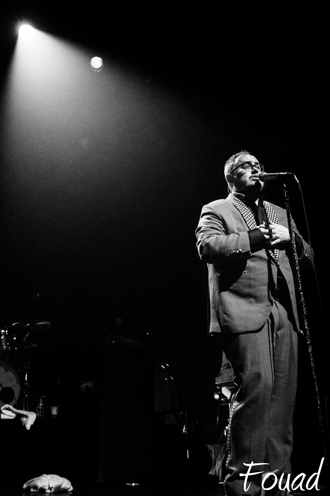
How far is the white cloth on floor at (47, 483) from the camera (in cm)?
278.7
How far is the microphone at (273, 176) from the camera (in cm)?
210.5
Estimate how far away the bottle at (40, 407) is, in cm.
388.9
